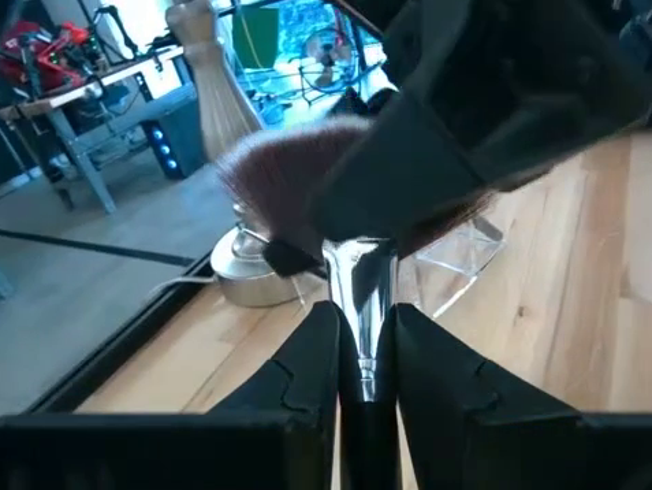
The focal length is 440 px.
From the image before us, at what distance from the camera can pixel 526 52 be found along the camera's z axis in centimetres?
10.4

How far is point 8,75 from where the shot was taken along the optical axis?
316.7cm

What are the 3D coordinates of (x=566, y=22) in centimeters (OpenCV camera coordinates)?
(5.3, -4.9, 9.7)

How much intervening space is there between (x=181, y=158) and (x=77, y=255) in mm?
1072

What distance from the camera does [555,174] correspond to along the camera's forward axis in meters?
0.46

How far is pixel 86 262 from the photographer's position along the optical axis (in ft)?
8.95

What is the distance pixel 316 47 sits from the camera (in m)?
4.35

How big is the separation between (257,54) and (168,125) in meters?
2.04

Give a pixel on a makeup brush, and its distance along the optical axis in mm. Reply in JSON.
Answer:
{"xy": [357, 294], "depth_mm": 97}

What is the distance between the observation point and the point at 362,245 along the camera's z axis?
10.1cm

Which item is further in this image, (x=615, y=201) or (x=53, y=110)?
(x=53, y=110)

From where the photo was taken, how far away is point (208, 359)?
364 mm

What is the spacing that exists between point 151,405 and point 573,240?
0.36 meters

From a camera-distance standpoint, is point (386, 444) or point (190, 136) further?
point (190, 136)

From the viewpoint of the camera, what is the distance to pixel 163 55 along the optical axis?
3.53m

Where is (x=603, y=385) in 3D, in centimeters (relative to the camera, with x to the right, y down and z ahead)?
(16.1, 8.2, 25.4)

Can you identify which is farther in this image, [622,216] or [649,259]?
[622,216]

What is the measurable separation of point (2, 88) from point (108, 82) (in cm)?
83.7
